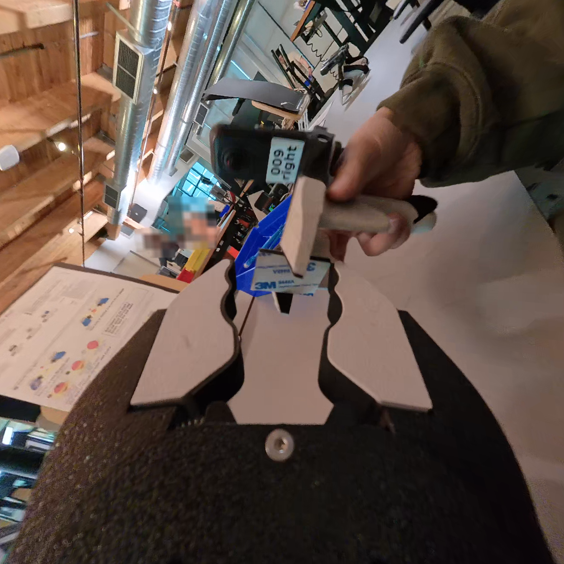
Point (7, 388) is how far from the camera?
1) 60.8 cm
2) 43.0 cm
2
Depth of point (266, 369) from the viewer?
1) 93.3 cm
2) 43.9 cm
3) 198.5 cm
2
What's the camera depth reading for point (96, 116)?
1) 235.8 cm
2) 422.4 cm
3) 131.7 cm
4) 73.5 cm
2
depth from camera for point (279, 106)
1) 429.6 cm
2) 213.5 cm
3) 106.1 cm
3
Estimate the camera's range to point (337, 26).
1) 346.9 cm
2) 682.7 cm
1
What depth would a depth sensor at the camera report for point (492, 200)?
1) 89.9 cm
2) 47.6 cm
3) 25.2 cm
3
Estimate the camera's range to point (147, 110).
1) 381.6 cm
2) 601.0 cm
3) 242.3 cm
1
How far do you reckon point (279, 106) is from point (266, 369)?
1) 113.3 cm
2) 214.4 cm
1
